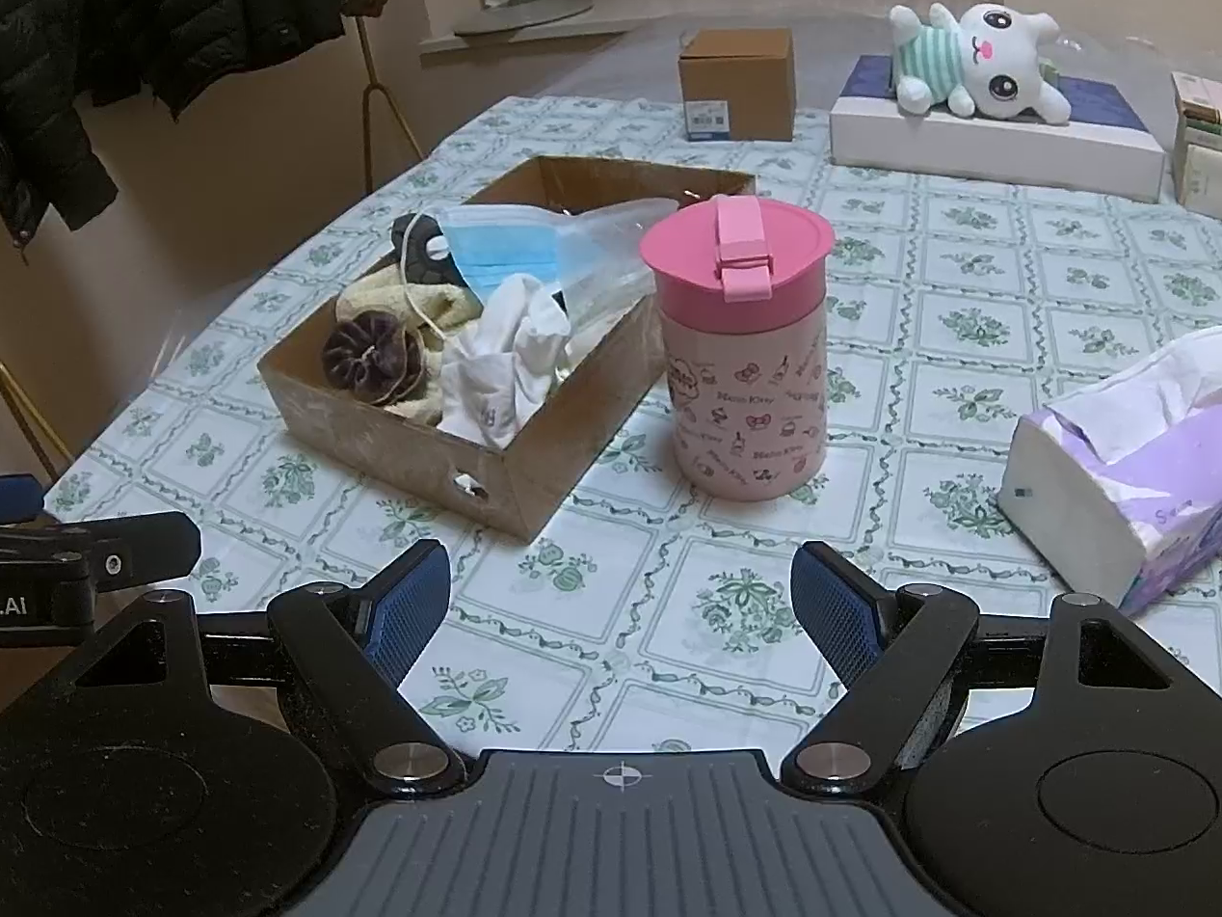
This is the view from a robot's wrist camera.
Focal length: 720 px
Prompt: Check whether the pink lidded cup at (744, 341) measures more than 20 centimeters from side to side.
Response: nope

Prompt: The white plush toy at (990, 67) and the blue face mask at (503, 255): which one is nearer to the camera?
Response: the blue face mask

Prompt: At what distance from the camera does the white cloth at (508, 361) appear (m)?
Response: 0.363 meters

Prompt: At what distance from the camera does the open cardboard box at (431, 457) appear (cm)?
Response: 36.5 centimeters

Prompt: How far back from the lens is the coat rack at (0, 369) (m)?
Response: 0.845 meters

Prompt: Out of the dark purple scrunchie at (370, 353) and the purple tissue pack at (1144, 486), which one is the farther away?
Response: the dark purple scrunchie

